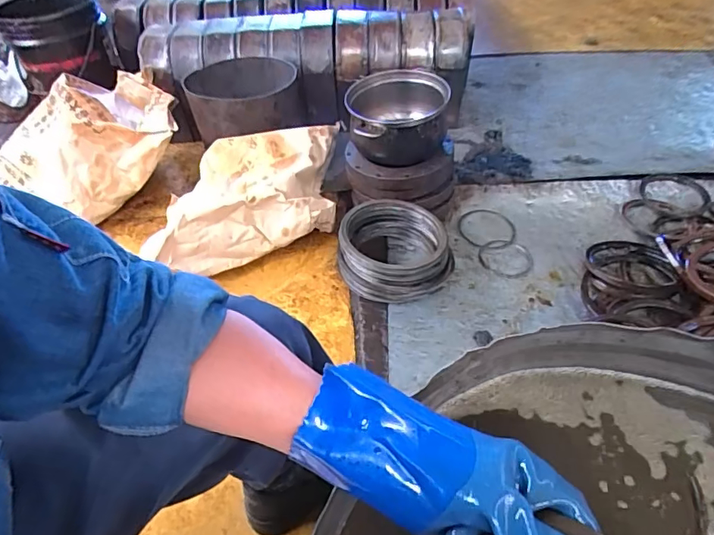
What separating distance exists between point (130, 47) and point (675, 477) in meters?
1.850

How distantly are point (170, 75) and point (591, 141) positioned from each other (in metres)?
1.266

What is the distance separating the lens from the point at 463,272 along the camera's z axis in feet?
3.358

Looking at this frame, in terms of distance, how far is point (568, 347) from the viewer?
51.5cm

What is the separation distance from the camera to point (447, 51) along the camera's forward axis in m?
1.382

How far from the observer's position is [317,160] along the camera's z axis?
1.103m

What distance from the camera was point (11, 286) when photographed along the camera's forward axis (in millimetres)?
233

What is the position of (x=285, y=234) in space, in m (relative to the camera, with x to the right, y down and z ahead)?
(-0.154, -0.071, 1.037)

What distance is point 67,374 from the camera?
288 mm

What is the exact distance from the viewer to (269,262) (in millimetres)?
1082

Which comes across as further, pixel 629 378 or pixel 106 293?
pixel 629 378

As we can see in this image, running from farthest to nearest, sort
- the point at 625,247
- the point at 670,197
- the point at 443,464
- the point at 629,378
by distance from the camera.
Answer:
the point at 670,197, the point at 625,247, the point at 629,378, the point at 443,464

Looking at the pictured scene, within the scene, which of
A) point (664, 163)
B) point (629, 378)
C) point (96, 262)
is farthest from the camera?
point (664, 163)

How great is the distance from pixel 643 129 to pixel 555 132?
29.6 cm

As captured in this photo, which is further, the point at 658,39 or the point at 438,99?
the point at 658,39

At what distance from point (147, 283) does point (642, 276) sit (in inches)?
41.01

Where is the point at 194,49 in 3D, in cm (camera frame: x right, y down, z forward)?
(-47.2, -63.3, 140.4)

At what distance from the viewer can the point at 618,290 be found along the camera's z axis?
0.962 meters

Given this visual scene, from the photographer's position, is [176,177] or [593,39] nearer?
[176,177]

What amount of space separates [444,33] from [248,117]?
67.5cm

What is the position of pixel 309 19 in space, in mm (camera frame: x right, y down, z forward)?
(-145, -759, 1477)

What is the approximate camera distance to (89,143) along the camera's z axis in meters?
1.176

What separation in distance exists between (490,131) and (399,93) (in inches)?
16.67
